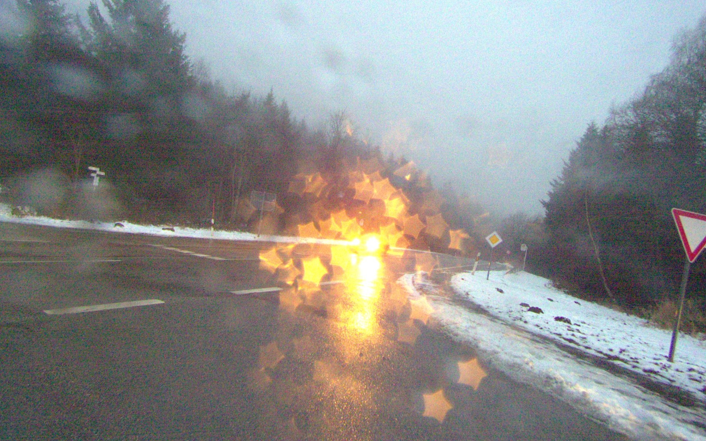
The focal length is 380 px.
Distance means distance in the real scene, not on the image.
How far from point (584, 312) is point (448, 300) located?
22.9ft

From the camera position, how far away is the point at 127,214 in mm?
23227

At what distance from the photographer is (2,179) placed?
1122 inches

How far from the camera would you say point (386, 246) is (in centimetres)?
2758

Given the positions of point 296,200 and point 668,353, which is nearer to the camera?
point 668,353

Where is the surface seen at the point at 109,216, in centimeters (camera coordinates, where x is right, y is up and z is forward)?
(-1364, 22, 2160)

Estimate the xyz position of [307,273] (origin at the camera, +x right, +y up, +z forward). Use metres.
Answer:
(-1.39, -1.57, 11.61)

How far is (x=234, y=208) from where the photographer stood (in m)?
33.2

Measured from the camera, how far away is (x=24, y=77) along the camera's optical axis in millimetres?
31321

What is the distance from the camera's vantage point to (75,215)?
2032cm

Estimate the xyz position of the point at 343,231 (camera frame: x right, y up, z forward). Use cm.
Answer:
(-140, -160, 5598)

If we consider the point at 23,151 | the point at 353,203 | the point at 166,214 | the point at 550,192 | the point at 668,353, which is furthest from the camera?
the point at 353,203

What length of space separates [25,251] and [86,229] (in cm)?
838

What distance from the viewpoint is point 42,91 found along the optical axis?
27743 mm

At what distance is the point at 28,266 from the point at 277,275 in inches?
203

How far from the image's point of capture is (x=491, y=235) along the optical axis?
1777cm

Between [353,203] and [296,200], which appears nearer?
[296,200]

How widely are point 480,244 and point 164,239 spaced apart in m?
14.4

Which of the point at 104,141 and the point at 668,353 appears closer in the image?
the point at 668,353

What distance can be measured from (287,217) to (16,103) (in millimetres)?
27629

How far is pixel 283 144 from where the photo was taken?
38604 mm

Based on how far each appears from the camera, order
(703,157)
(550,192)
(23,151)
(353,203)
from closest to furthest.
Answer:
(703,157)
(23,151)
(550,192)
(353,203)

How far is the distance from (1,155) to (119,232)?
2031 centimetres
